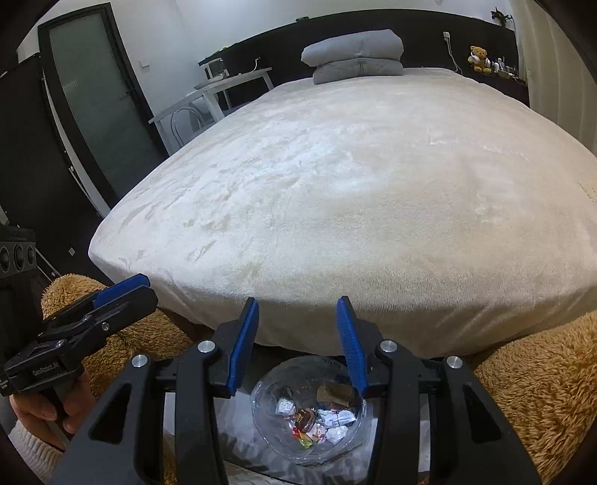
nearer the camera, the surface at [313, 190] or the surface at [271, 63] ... The surface at [313, 190].
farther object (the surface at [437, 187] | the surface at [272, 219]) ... The surface at [272, 219].
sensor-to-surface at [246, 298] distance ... 0.251 meters.
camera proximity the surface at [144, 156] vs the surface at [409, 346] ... The surface at [409, 346].
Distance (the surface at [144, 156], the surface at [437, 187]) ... 1.750 meters.
